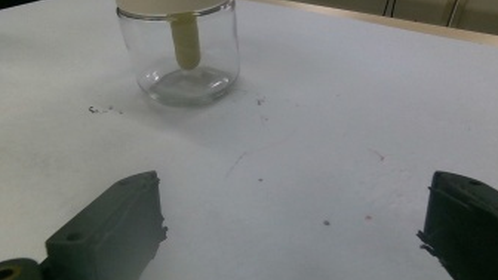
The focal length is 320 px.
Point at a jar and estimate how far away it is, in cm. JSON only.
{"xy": [177, 24], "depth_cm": 20.8}
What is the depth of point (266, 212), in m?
0.171
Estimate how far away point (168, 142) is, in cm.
21.7
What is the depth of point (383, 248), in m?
0.152
